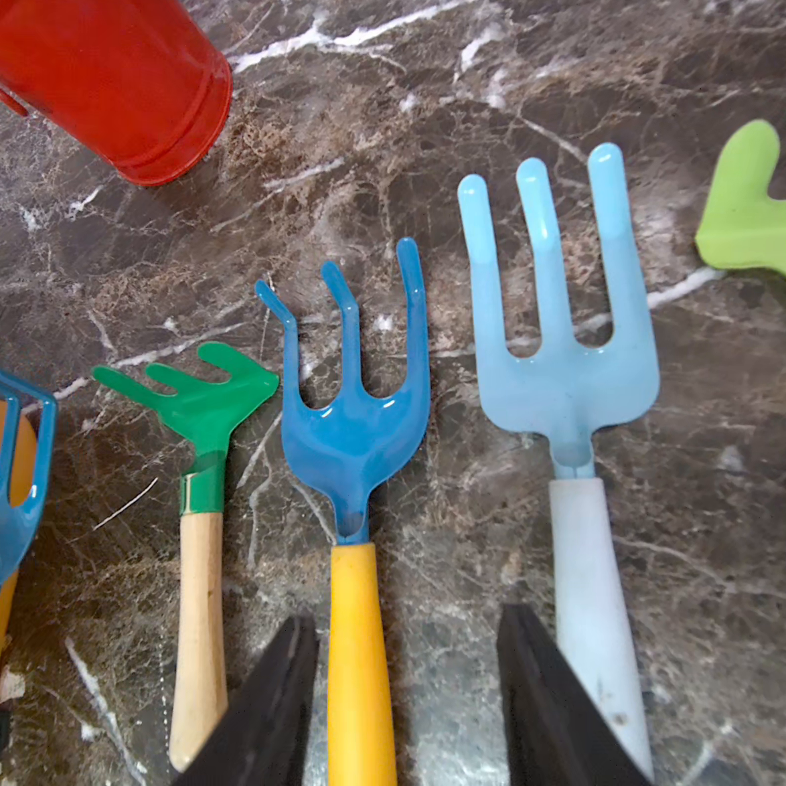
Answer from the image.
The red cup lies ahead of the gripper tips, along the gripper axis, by 18.5cm.
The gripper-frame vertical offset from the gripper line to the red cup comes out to 12.3cm up.
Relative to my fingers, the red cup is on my left.
